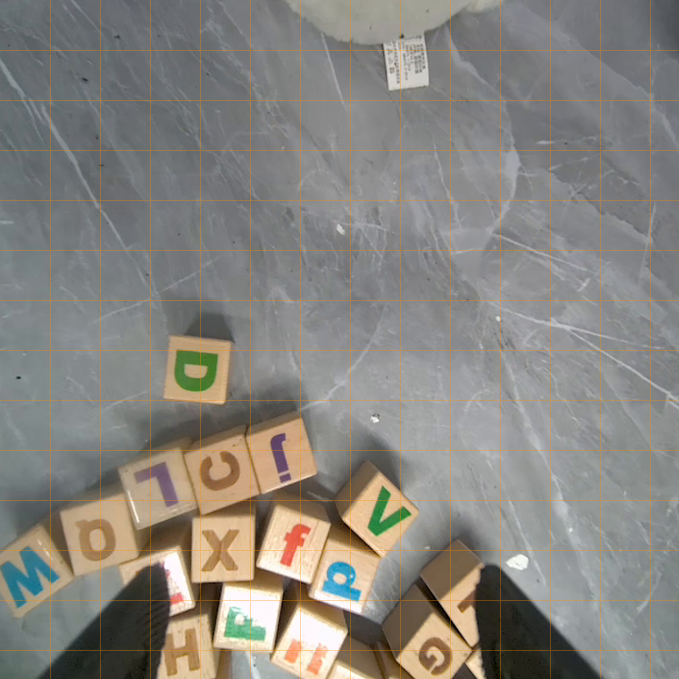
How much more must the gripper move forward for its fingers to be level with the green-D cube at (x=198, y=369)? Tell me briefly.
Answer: 115 mm ahead.
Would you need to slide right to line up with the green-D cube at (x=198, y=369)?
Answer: no
